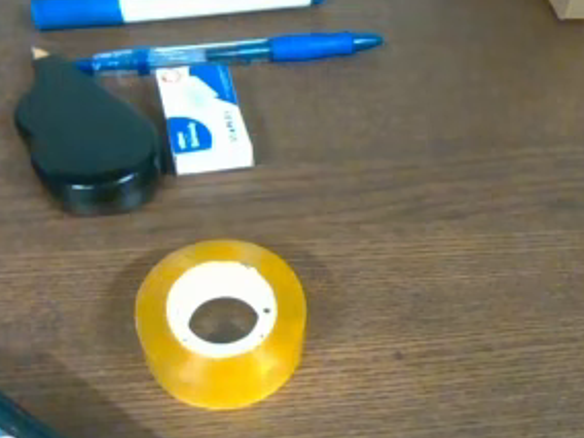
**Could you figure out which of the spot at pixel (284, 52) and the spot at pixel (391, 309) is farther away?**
the spot at pixel (284, 52)

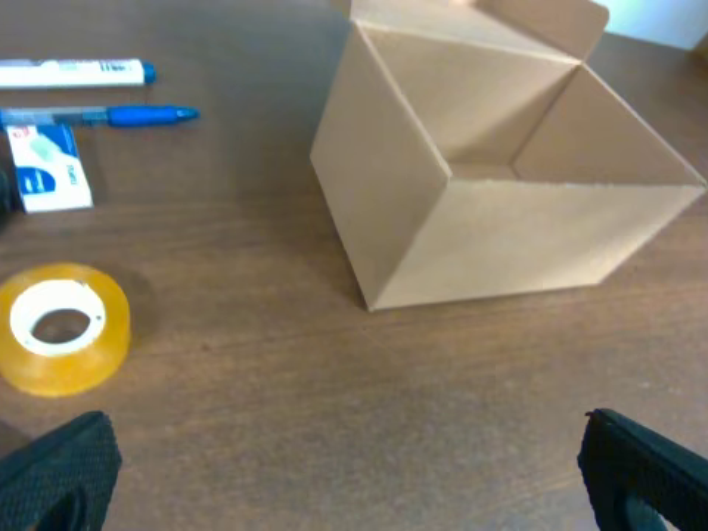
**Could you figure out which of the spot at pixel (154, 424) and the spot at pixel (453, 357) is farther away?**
the spot at pixel (453, 357)

